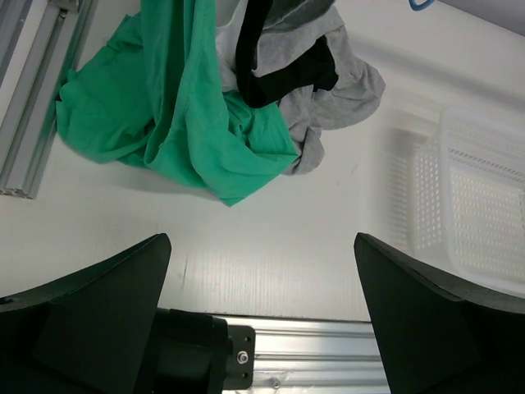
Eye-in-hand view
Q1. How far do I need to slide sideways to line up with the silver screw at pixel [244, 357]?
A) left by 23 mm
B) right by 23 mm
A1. A

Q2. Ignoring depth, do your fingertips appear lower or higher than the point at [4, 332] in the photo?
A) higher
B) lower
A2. A

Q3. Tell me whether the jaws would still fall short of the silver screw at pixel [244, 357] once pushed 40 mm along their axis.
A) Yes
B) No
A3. B

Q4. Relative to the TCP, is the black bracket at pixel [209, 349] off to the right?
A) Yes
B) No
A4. B

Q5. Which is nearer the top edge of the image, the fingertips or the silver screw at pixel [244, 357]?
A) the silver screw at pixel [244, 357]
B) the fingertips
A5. B

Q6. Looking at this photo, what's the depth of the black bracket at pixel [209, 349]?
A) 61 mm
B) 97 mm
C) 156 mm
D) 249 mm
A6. D

